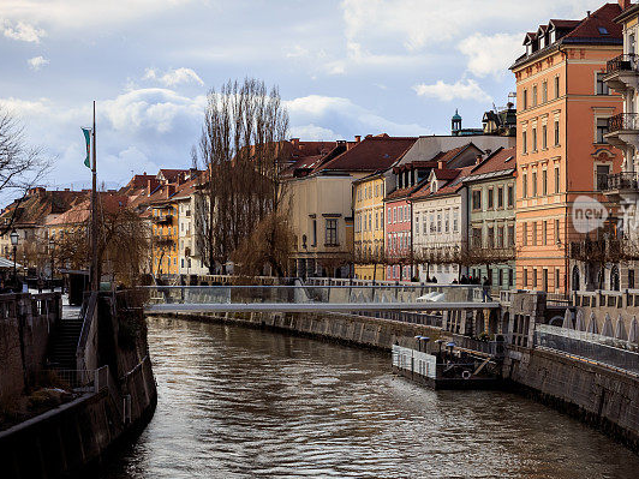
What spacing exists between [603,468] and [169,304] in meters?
21.4

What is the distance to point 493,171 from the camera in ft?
250

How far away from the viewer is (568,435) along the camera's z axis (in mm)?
34477

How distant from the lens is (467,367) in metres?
46.9

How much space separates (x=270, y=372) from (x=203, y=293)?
6.36 m

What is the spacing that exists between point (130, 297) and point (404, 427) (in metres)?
12.0

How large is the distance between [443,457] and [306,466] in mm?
3623

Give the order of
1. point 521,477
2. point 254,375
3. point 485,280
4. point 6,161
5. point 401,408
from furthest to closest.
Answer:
point 485,280 > point 6,161 > point 254,375 > point 401,408 > point 521,477

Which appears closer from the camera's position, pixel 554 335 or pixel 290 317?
pixel 554 335

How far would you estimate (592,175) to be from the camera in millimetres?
64630

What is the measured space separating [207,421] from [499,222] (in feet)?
133

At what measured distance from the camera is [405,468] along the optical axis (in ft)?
98.8

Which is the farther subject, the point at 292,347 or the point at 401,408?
the point at 292,347

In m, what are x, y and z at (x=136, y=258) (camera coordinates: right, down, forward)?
(-11.56, 1.21, 76.70)

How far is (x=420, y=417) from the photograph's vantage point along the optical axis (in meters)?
38.7

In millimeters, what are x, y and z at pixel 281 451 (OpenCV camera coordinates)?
(-1007, 5679, 32424)

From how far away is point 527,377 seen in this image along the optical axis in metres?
44.4

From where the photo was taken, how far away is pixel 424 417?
38696 mm

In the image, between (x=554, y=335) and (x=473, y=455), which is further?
(x=554, y=335)

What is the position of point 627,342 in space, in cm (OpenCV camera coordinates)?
(930, 312, 3623)

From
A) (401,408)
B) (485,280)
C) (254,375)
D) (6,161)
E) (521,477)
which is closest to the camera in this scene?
(521,477)

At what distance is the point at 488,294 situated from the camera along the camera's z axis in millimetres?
51575

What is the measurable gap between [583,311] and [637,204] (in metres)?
10.5
